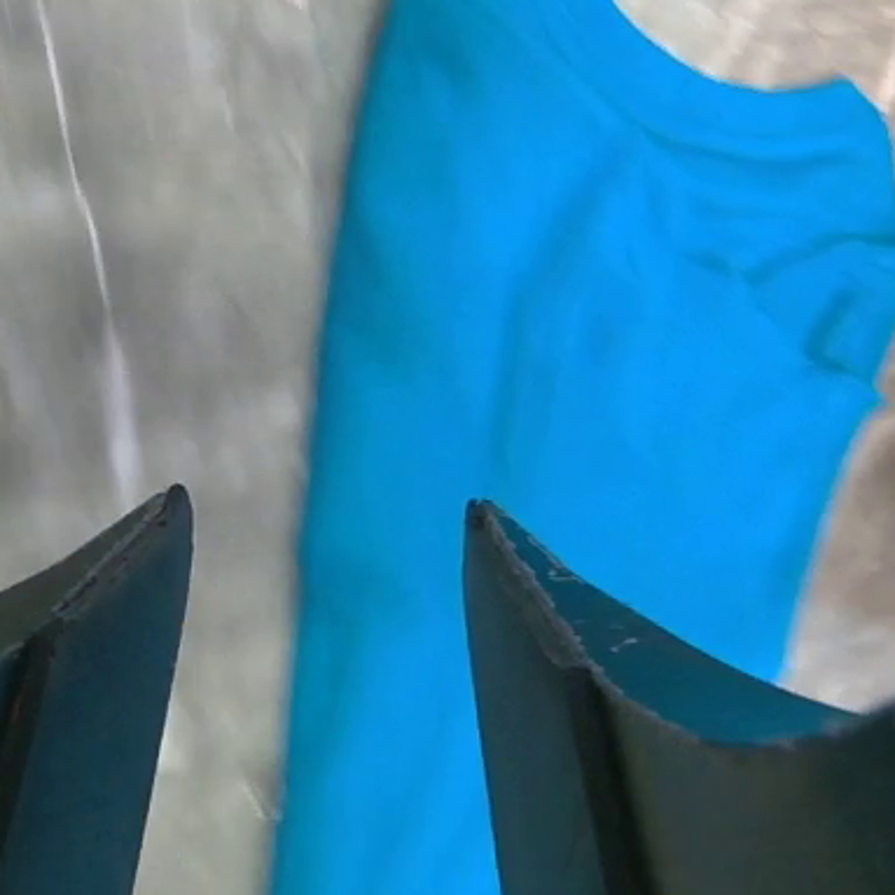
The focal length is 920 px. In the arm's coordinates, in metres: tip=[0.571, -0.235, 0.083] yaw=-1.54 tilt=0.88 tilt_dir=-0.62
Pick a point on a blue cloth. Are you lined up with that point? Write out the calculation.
Blue cloth: pixel (627, 274)
Spot straight below the gripper: (168, 438)
Offset right in the picture ≈ 0.141 m
Offset up in the picture ≈ 0.031 m
Picture right, in the arm's axes = (cos(yaw), sin(yaw)) = (cos(-1.54), sin(-1.54)) = (0.031, -1.000)
Picture up, in the arm's axes = (-sin(yaw), cos(yaw)) = (1.000, 0.031)
Move = offset right × picture right + offset up × picture up = 0.141 × (0.031, -1.000) + 0.031 × (1.000, 0.031) = (0.035, -0.140) m
New position = tip + move = (0.571, -0.235) + (0.035, -0.140) = (0.606, -0.375) m
Distance to move = √(0.035² + (-0.140)²) = 0.144 m
Lined up (within 0.02 m)? 0.144 ≥ 0.02, so no
